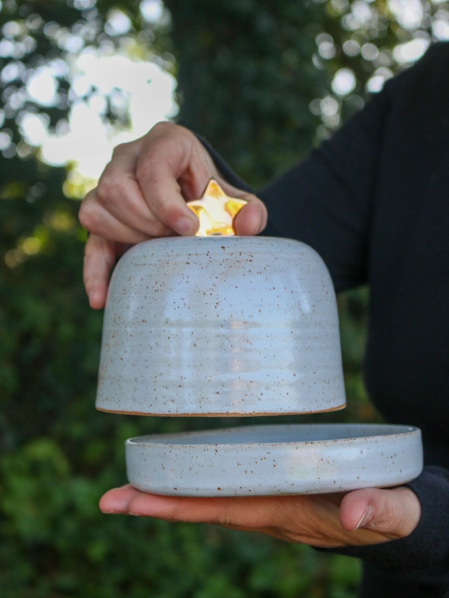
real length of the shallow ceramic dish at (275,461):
14.7 cm.
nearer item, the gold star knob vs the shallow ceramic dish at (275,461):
The shallow ceramic dish.
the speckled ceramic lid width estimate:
12.0 cm.
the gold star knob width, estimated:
3.3 cm.
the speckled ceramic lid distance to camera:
52.4 cm.
